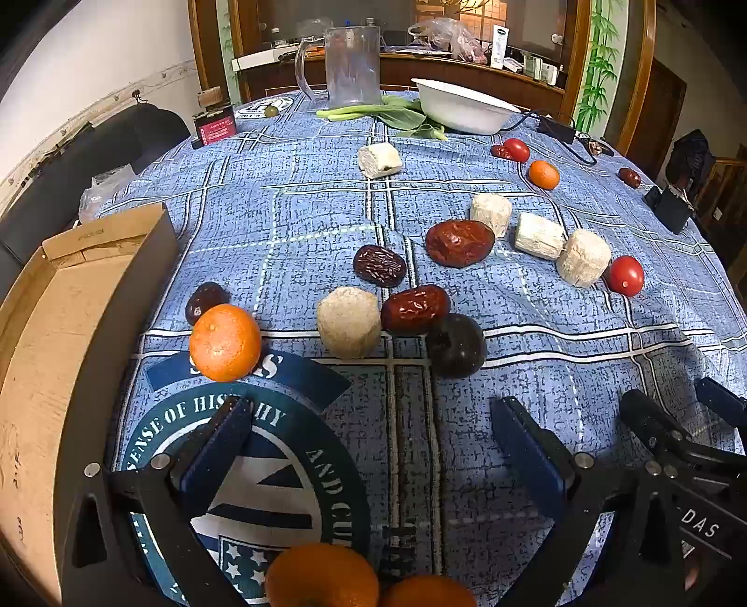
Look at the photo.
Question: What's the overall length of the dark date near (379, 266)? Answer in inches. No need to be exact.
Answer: 1 in

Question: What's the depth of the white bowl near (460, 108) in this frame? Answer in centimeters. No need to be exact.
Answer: 26 cm

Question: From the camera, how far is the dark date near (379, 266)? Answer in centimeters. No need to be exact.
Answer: 14 cm

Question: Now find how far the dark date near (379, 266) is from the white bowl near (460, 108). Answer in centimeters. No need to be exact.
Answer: 27 cm

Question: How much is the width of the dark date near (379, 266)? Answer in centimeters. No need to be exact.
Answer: 2 cm

